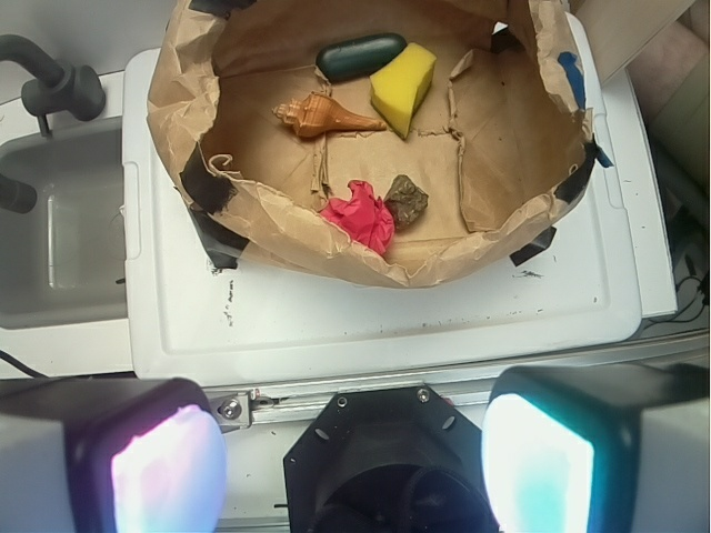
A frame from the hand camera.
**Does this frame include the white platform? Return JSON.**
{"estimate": true}

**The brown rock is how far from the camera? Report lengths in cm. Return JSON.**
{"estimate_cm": 26.2}

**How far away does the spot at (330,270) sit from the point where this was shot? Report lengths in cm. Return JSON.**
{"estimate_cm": 18.2}

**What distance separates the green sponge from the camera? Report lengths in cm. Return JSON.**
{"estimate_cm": 26.5}

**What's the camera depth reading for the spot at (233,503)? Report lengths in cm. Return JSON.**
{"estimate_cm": 29.9}

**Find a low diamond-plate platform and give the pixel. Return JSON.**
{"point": null}

